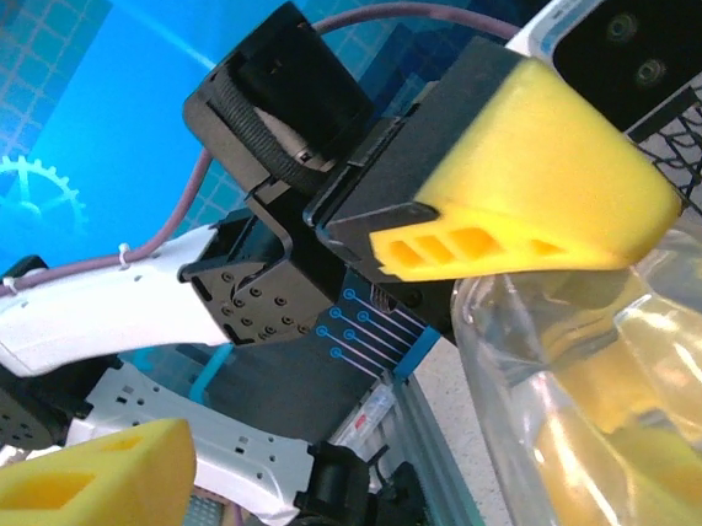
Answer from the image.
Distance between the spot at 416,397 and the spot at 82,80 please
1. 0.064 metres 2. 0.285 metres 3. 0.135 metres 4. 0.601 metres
4
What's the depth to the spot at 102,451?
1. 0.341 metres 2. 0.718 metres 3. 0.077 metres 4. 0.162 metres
3
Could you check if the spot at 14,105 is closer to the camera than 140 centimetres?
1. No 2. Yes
2
